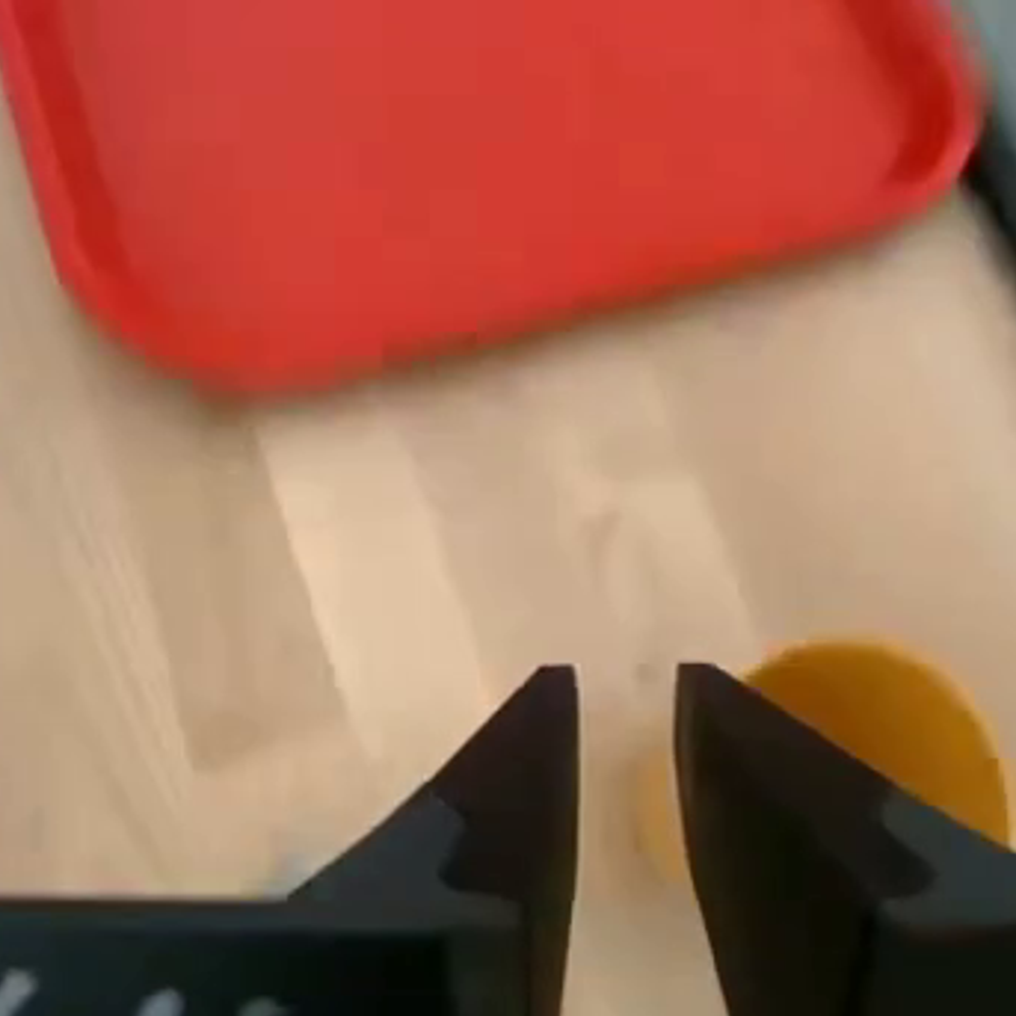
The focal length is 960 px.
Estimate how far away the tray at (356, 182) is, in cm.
33.2
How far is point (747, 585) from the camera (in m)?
0.326
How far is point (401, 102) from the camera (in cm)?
35.1
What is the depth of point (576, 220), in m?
0.350
